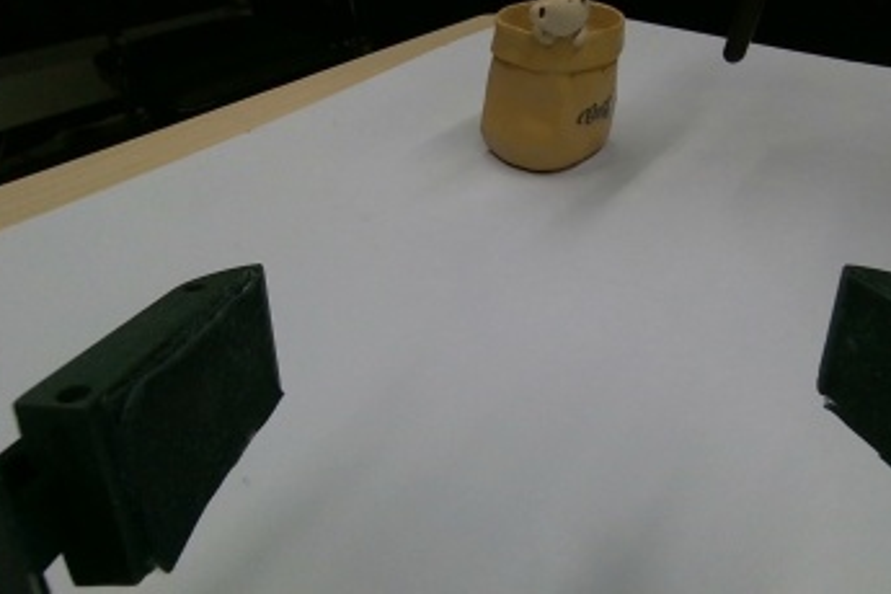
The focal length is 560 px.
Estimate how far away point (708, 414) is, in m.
0.20
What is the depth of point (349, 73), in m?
0.51
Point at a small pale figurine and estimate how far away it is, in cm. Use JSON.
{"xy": [559, 9], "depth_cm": 27.0}
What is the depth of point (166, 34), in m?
1.18
